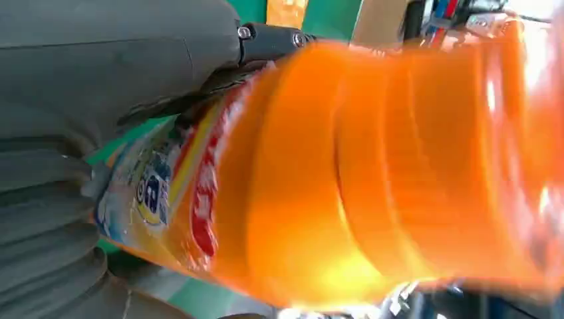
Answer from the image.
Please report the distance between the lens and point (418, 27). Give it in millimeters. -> 783 millimeters.
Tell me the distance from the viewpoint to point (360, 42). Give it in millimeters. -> 834 millimeters.
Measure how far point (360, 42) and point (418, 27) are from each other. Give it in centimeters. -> 15.3 centimeters.
